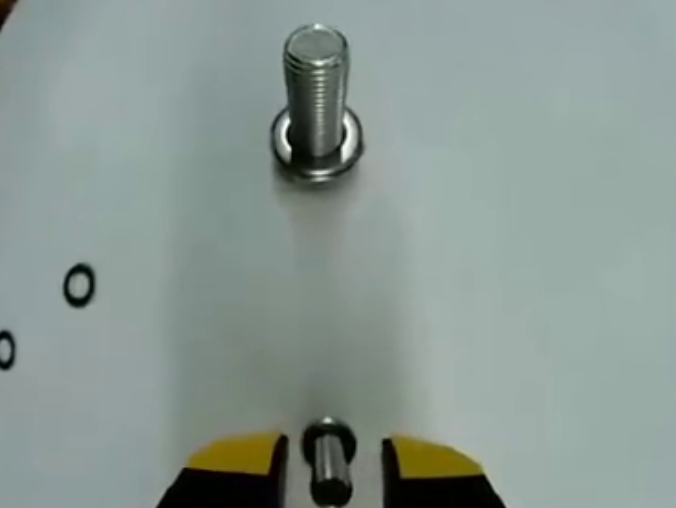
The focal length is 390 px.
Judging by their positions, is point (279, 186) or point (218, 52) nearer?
point (279, 186)

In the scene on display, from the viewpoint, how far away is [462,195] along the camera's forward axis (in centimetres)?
15.9

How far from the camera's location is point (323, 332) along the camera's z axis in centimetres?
14.1

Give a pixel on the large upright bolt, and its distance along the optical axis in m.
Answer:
(317, 79), 0.101 m

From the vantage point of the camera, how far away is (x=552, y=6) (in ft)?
0.680

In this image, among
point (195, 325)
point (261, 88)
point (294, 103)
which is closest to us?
point (294, 103)

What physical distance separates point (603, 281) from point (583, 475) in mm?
90

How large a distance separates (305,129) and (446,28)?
0.422ft

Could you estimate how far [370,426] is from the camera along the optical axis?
0.132 meters

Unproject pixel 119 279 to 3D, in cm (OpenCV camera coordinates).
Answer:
(-9.0, 1.0, 14.2)

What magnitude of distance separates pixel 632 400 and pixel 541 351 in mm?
65

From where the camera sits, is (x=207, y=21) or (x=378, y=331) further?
(x=207, y=21)

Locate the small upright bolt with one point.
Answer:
[327, 461]

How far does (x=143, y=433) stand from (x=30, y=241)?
108 millimetres

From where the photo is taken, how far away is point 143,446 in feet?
0.409

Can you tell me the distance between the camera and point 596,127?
176mm

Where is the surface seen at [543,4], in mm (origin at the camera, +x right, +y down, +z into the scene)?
(148, -178, 207)

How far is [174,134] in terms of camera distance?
0.162 meters

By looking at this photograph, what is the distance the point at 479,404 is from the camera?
0.135 m
